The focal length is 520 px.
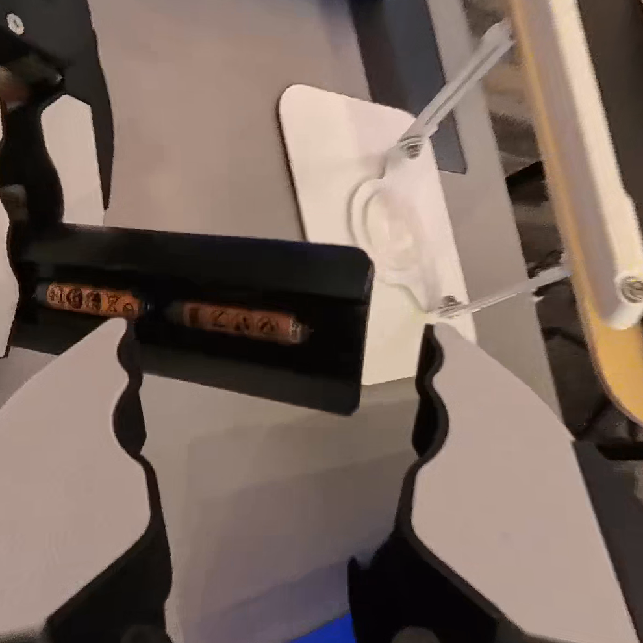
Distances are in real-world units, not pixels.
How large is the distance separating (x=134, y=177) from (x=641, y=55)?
0.872ft

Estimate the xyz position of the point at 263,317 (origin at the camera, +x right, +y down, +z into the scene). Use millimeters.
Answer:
(-15, -1, 135)

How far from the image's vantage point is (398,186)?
1.452 feet

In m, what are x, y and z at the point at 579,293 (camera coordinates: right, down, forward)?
(0.127, -0.013, 0.273)

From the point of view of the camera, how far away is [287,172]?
37.7 cm

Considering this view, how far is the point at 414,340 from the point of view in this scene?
16.30 inches

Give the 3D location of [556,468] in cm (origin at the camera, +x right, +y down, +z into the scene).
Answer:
(3.7, 2.4, 8.5)

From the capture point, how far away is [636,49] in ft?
0.904

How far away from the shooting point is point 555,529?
0.245 ft

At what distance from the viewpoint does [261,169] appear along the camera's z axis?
363 millimetres

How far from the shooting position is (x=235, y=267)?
0.139 metres

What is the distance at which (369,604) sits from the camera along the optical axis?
32.2cm

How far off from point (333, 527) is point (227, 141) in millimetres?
260

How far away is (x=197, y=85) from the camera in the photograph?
345 mm
